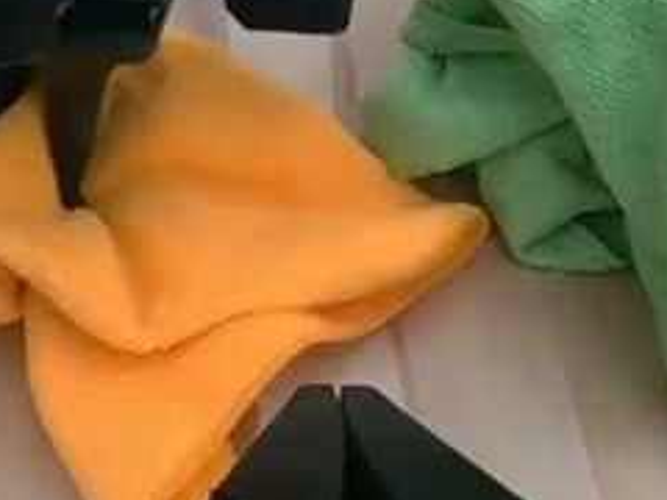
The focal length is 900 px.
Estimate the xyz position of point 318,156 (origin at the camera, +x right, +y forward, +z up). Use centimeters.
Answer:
(-0.5, 28.1, 2.9)

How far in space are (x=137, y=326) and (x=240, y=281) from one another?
0.101ft

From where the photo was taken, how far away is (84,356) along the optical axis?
0.248 meters

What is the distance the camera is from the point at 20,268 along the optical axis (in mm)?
242

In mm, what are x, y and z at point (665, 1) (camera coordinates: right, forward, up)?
(86, 245, 65)

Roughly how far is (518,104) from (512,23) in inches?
1.08

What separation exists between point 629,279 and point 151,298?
0.159 meters

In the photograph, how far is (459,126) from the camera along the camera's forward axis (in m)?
0.287

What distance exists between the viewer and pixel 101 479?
236mm

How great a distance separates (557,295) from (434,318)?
42mm

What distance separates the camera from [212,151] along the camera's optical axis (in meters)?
0.275

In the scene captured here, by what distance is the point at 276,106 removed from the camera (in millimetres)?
285

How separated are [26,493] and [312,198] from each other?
120mm

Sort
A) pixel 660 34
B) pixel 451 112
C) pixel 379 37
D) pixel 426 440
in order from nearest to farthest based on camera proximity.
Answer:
pixel 426 440 → pixel 660 34 → pixel 451 112 → pixel 379 37

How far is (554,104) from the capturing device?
27.7cm

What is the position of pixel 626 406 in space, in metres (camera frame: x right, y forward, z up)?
(0.087, 0.278, -0.047)

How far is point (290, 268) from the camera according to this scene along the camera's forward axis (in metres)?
0.255

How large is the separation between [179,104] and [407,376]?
110mm

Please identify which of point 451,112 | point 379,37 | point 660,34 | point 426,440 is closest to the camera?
point 426,440

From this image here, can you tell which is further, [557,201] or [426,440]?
[557,201]

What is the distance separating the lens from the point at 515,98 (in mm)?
282

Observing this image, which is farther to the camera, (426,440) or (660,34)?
(660,34)

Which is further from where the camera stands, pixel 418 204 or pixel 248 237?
pixel 418 204
